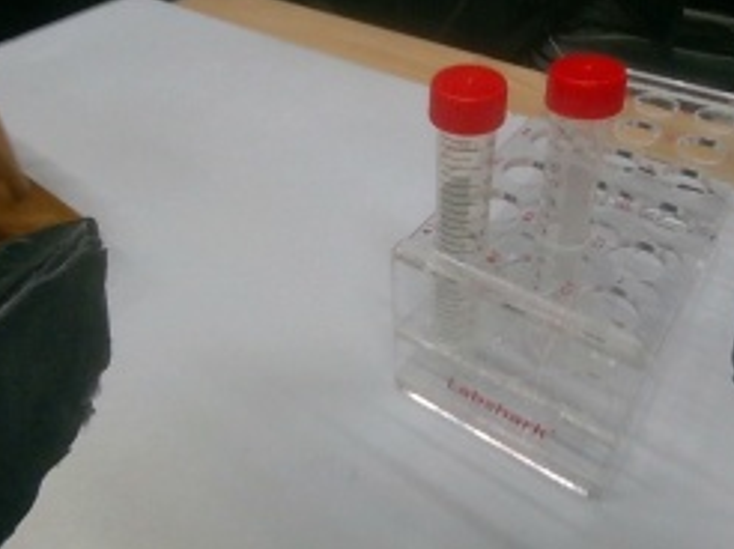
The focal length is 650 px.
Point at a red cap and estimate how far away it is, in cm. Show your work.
Pixel: (466, 85)
Edge pixels: (431, 101), (505, 101)
Size in pixels = 505 − 431 = 74 px
Actual size ≈ 1.9 cm
Distance = focal length × actual size / size in pixels = 650 × 1.9 / 74 = 16.7 cm
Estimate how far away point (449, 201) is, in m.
0.193
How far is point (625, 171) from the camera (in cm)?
23.7
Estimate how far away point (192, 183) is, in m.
0.364
